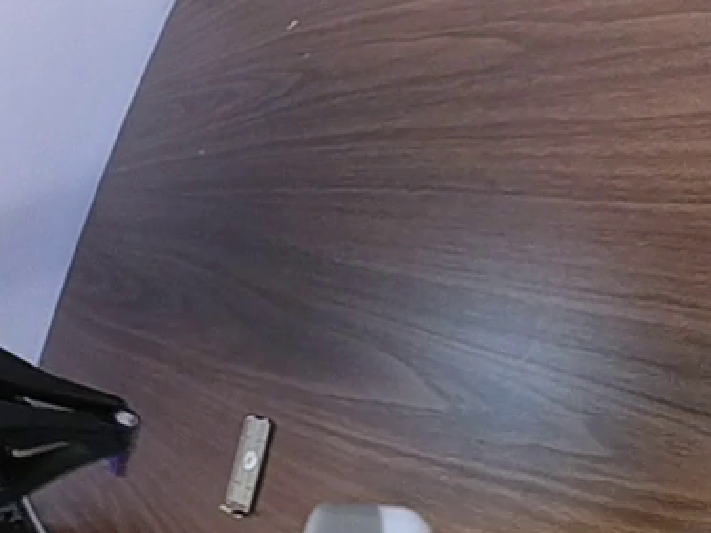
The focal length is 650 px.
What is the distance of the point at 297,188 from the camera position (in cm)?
43.3

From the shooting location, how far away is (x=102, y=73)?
811 mm

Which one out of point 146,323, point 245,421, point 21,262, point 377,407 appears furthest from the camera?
point 21,262

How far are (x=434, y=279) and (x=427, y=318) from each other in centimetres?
1.9

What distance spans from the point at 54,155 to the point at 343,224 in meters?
0.563

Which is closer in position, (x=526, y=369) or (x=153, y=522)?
(x=526, y=369)

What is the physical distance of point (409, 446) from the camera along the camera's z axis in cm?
29.4

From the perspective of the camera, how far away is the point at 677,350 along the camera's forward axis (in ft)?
0.715

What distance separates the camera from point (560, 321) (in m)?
0.259

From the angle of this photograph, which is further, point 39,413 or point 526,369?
point 526,369

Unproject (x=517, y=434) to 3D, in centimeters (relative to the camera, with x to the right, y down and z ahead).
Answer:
(6.7, 6.9, 25.6)

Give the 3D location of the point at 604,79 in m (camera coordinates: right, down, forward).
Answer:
(0.117, -0.086, 0.278)

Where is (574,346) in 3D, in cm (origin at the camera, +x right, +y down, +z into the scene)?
(8.8, 3.2, 25.1)

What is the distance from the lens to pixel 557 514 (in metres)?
0.230

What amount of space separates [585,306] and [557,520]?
8.6cm

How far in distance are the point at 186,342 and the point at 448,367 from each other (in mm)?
249

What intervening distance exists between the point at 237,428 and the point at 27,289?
1.704ft

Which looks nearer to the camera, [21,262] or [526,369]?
[526,369]

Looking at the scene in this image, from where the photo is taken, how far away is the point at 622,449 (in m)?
0.221

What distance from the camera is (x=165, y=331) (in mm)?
506

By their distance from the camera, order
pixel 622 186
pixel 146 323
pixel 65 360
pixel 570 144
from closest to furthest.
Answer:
pixel 622 186 < pixel 570 144 < pixel 146 323 < pixel 65 360

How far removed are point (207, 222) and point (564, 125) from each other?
313 millimetres

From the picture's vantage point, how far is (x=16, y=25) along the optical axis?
0.728 meters
